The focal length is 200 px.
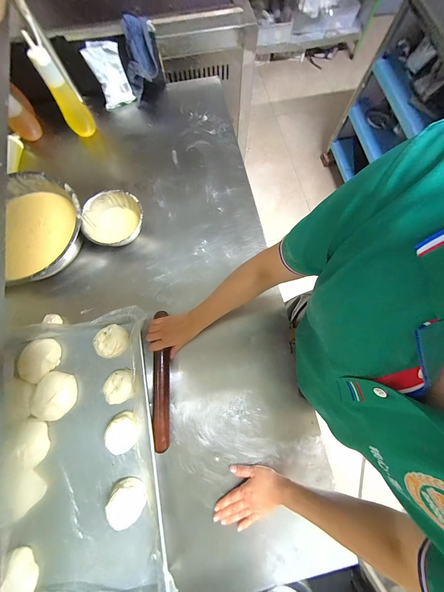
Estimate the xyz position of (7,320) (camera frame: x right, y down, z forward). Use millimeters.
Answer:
(-512, 61, 484)

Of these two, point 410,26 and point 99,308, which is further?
point 410,26

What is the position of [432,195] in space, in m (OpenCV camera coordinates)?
(0.152, -0.072, 0.145)

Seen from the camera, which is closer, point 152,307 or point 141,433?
point 141,433

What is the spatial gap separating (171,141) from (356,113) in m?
1.26

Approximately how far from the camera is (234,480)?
46.2cm

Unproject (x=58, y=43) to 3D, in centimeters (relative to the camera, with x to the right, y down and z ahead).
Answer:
(-49.7, -76.7, 62.9)

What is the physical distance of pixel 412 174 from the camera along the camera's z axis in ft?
0.50

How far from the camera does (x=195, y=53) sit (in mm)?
783

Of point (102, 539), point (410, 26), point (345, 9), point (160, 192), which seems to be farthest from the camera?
point (345, 9)

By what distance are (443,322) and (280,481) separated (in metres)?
0.47

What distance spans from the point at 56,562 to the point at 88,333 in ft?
1.61

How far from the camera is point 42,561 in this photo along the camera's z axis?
43.5cm

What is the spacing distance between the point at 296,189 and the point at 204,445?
1795 mm

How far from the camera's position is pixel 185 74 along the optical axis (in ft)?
2.70

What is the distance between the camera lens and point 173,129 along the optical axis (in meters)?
0.73

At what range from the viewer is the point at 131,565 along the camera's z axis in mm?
424

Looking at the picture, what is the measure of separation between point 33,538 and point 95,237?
725 millimetres

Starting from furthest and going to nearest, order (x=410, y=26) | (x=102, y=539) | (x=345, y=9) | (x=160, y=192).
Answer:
1. (x=345, y=9)
2. (x=410, y=26)
3. (x=160, y=192)
4. (x=102, y=539)

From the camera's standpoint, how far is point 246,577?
462 millimetres

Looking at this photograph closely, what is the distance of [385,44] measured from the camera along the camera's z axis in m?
1.02

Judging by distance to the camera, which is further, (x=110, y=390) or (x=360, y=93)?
(x=360, y=93)

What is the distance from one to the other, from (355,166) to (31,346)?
6.642 ft
